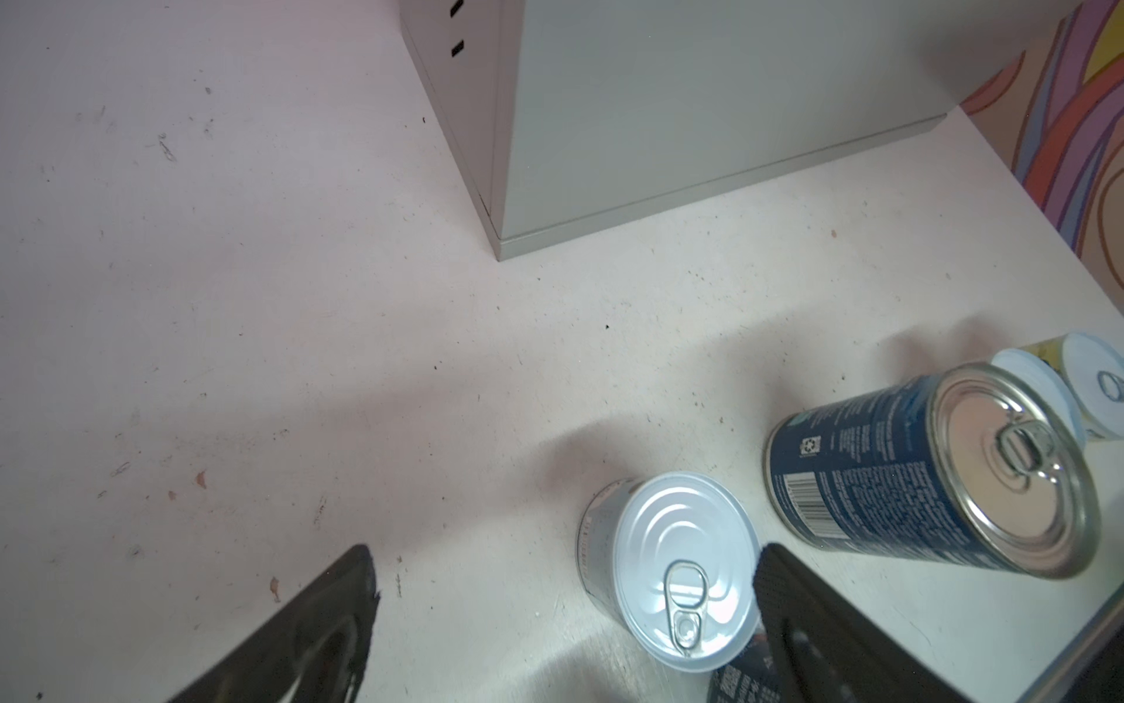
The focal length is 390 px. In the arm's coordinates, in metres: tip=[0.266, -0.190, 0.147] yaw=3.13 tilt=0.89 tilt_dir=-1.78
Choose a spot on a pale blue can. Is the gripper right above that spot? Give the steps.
Pale blue can: pixel (680, 566)
Where the gripper would land: (505, 547)
Error right in the image ≈ 0.072 m
Error up in the image ≈ -0.007 m
Image right, in the arm's axes = (cos(yaw), sin(yaw)) = (cos(3.13), sin(3.13)) = (-1.000, 0.012)
Image up, in the arm's axes = (-sin(yaw), cos(yaw)) = (-0.012, -1.000)
Move = error right * image right + error up * image up = 0.072 * (-1.000, 0.012) + (-0.007) * (-0.012, -1.000) = (-0.072, 0.008) m
Goal = tip + move = (0.266, -0.190) + (-0.072, 0.008) = (0.194, -0.182) m
Distance to move = sqrt((-0.072)^2 + 0.008^2) = 0.072 m
Lined up (within 0.02 m)? 0.072 >= 0.02, so no
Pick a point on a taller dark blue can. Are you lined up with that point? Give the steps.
Taller dark blue can: pixel (912, 474)
Where the gripper would land: (505, 547)
Error right in the image ≈ 0.169 m
Error up in the image ≈ 0.027 m
Image right, in the arm's axes = (cos(yaw), sin(yaw)) = (cos(3.13), sin(3.13)) = (-1.000, 0.012)
Image up, in the arm's axes = (-sin(yaw), cos(yaw)) = (-0.012, -1.000)
Move = error right * image right + error up * image up = 0.169 * (-1.000, 0.012) + 0.027 * (-0.012, -1.000) = (-0.169, -0.025) m
Goal = tip + move = (0.266, -0.190) + (-0.169, -0.025) = (0.097, -0.215) m
Distance to move = sqrt((-0.169)^2 + (-0.025)^2) = 0.171 m
Lined up (within 0.02 m)? 0.171 >= 0.02, so no
